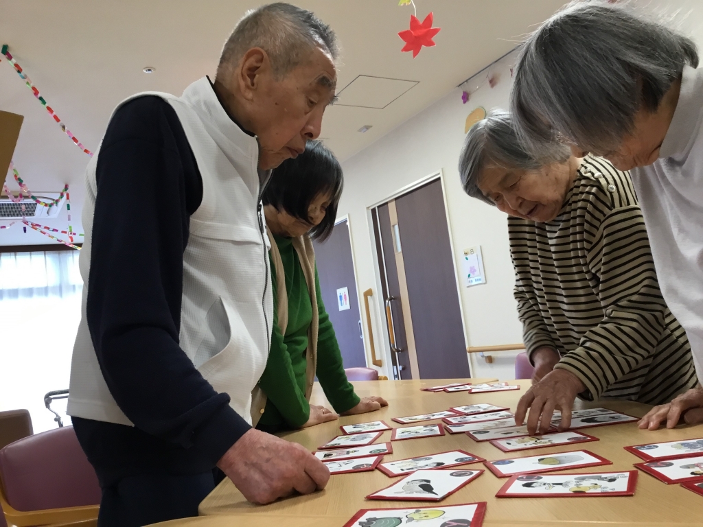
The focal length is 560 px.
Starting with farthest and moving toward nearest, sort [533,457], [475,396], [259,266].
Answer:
[475,396], [259,266], [533,457]

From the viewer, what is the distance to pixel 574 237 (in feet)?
4.57

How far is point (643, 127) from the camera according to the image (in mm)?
973

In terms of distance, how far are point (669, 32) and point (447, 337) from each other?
4.15 m

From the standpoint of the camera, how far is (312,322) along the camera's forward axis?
1.63m

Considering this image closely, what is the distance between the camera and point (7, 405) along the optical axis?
7500 millimetres

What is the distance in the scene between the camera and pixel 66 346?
8.11 m

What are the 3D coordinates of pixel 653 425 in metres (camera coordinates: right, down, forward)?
(0.52, 0.28, 0.97)

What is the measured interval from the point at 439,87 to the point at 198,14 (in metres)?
2.11

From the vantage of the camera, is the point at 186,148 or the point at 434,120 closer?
the point at 186,148

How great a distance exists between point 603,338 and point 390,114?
13.5ft

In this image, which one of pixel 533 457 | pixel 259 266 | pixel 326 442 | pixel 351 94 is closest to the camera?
pixel 533 457

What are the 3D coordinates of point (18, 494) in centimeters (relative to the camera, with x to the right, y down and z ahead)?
(-108, 75, 182)

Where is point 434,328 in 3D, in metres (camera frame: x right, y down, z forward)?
(0.76, 0.59, 5.12)

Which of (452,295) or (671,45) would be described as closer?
(671,45)

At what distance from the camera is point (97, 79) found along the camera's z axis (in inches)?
148

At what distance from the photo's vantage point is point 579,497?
2.14 feet

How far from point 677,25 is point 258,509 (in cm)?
112

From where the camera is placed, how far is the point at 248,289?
0.98m

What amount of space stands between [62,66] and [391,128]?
9.48 ft

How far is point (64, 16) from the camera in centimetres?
305

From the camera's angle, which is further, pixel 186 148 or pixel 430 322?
pixel 430 322

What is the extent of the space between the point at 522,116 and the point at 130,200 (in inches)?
30.1
